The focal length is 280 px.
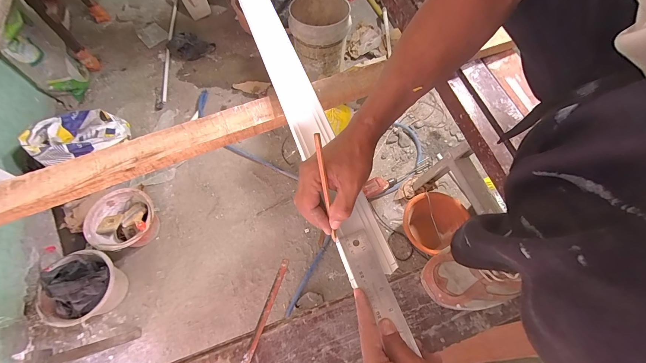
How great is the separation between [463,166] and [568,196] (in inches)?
37.77

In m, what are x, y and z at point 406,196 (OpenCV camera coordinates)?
(0.377, 0.068, 1.263)

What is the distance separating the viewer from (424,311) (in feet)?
1.526

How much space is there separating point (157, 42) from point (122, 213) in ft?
4.046

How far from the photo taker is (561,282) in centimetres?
10.7

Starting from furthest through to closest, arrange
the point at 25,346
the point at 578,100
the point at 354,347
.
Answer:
the point at 25,346
the point at 354,347
the point at 578,100

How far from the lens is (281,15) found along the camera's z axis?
181.6cm

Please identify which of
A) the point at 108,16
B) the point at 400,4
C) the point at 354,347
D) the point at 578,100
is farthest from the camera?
the point at 108,16

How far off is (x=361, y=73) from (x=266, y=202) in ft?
2.887

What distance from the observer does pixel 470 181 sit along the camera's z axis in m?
0.999

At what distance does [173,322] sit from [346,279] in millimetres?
693

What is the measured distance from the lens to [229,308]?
1.119 metres

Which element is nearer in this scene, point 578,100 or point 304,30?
point 578,100

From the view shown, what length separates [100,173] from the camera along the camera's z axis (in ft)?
1.457

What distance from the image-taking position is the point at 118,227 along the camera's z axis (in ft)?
3.763

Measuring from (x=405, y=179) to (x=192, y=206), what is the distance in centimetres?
100.9

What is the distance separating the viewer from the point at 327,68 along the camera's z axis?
1524 millimetres

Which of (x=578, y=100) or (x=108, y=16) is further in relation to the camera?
(x=108, y=16)

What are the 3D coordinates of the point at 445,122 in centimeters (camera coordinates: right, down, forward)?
(65.9, -31.4, 150.8)

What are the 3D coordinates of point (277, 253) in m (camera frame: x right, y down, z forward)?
(-0.195, 0.312, 1.225)

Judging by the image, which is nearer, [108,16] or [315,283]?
[315,283]

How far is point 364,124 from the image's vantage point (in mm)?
348

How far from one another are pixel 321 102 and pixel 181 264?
1005 mm
